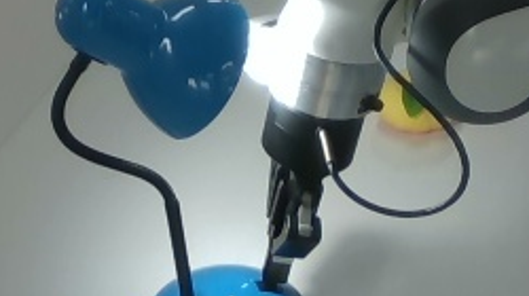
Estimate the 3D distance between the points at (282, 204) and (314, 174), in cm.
4.9
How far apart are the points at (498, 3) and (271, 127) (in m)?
0.22
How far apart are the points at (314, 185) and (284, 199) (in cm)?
3.9
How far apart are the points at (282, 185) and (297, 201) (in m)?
0.03
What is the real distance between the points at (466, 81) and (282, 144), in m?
0.19
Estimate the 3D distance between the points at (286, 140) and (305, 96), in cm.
4.6
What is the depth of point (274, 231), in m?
1.03
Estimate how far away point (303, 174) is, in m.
0.97
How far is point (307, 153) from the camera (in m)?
0.96
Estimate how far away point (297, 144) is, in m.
0.96
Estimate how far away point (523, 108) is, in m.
0.84
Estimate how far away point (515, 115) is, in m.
0.85
